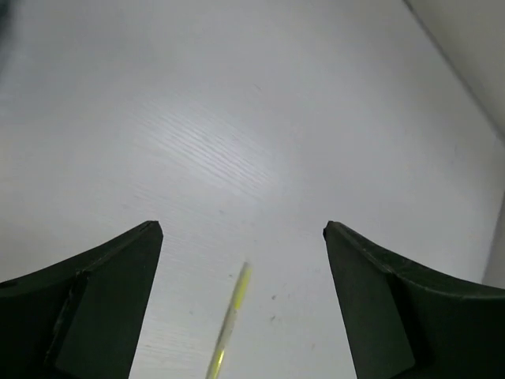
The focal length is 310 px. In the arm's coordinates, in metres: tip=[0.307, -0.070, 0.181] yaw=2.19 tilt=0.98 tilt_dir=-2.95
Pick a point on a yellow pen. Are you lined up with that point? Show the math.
Yellow pen: pixel (241, 286)
Where the gripper would land if lowered vertically: (154, 206)
Gap right in the image: about 0.095 m
Gap up in the image: about -0.095 m
Image right, in the arm's axes = (cos(yaw), sin(yaw)) = (cos(2.19), sin(2.19)) = (-0.580, 0.814)
Image up, in the arm's axes = (-sin(yaw), cos(yaw)) = (-0.814, -0.580)
Move = gap right * image right + gap up * image up = 0.095 * (-0.580, 0.814) + (-0.095) * (-0.814, -0.580) = (0.022, 0.132) m
Goal = tip + move = (0.307, -0.070) + (0.022, 0.132) = (0.329, 0.062) m
Length of the move = sqrt(0.022^2 + 0.132^2) = 0.134 m
Lined up (within 0.02 m)? 0.134 >= 0.02, so no
